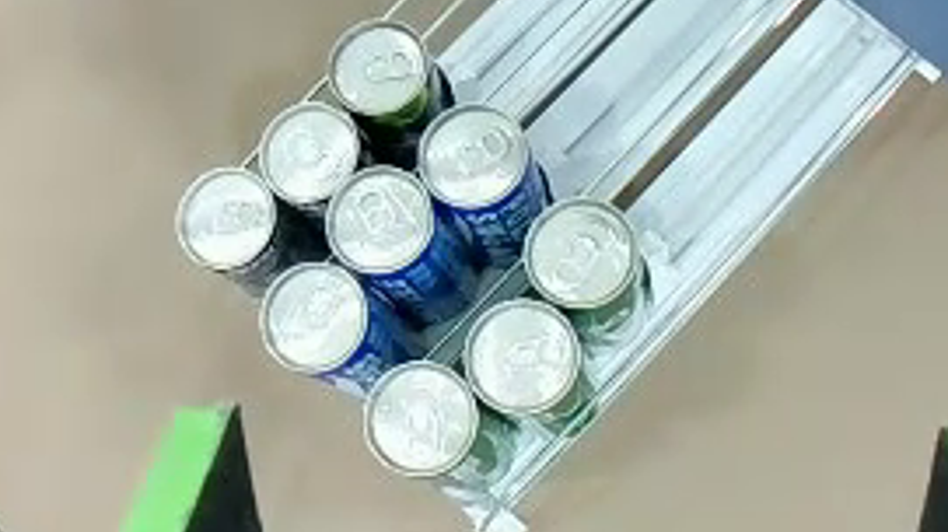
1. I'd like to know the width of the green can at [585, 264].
That'd be about 6.7 cm.
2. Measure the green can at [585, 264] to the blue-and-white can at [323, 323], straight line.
It comes to 12.3 cm.
